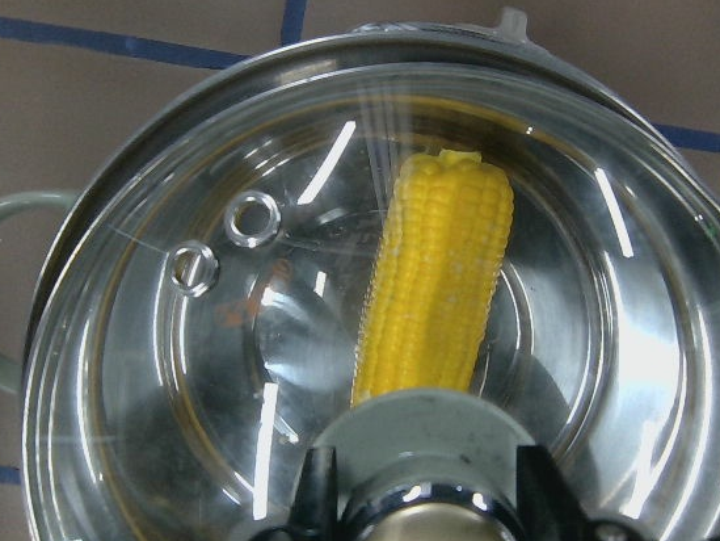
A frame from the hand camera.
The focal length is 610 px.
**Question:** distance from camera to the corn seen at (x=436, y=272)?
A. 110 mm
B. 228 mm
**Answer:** B. 228 mm

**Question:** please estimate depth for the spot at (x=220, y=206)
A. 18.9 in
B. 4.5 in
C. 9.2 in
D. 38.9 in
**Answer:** C. 9.2 in

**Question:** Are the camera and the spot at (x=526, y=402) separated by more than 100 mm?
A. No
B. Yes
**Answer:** B. Yes

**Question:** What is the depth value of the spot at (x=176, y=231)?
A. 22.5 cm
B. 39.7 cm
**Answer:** A. 22.5 cm

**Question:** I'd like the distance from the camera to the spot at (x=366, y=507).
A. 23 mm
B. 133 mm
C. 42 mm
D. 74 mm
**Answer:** B. 133 mm

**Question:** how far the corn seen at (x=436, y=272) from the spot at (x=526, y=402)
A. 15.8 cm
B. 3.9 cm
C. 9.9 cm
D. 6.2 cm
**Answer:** C. 9.9 cm

